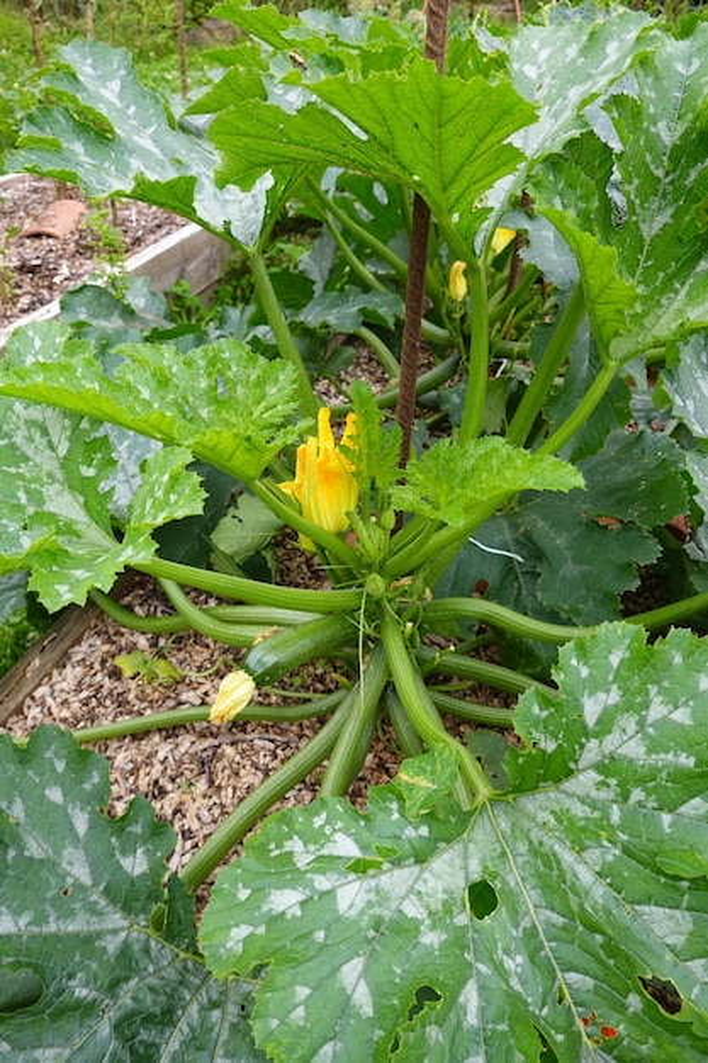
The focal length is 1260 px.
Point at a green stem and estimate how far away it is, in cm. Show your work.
Pixel: (204, 717)
Endpoints: (75, 734), (340, 703)
Size in pixels = sqrt((340 - 75)^2 + (734 - 703)^2) = 267 px
Real size ≈ 30.2 cm
Depth = focal length * real size / size in pixels = 1260 * 30.2 / 267 = 142.5 cm
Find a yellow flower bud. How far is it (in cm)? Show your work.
Pixel: (325, 478)
Endpoints: (311, 547), (328, 410)
Size in pixels = sqrt((328 - 311)^2 + (547 - 410)^2) = 138 px
Real size ≈ 14.5 cm
Depth = focal length * real size / size in pixels = 1260 * 14.5 / 138 = 132.4 cm
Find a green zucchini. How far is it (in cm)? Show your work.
Pixel: (299, 647)
Endpoints: (245, 669), (355, 624)
Size in pixels = sqrt((355 - 245)^2 + (669 - 624)^2) = 119 px
Real size ≈ 12.6 cm
Depth = focal length * real size / size in pixels = 1260 * 12.6 / 119 = 133.4 cm
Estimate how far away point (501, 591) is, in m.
1.49
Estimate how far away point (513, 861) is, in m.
1.10
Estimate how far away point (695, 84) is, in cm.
121.5
